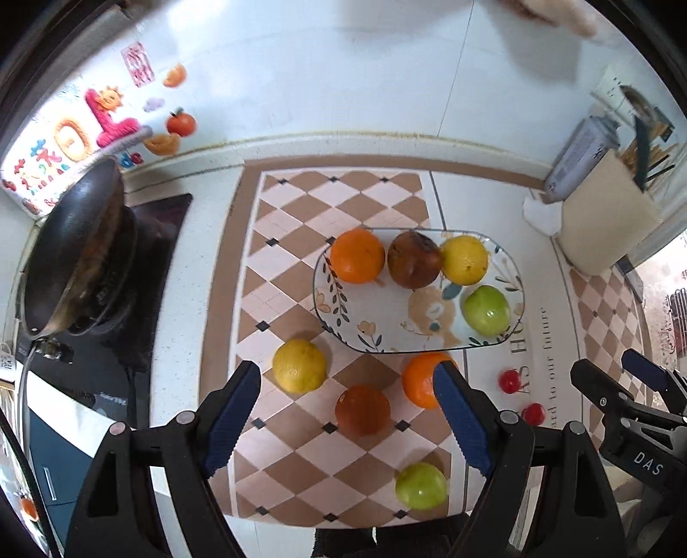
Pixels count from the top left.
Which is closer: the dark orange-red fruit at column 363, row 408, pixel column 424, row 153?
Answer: The dark orange-red fruit at column 363, row 408.
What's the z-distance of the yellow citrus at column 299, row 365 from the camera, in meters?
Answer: 0.247 meters.
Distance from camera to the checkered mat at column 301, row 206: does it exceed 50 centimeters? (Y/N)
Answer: N.
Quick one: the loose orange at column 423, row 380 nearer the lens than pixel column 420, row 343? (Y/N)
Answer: Y.
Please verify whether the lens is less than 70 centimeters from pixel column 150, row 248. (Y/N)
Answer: Y.
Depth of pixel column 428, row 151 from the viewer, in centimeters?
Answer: 40.6 centimeters.
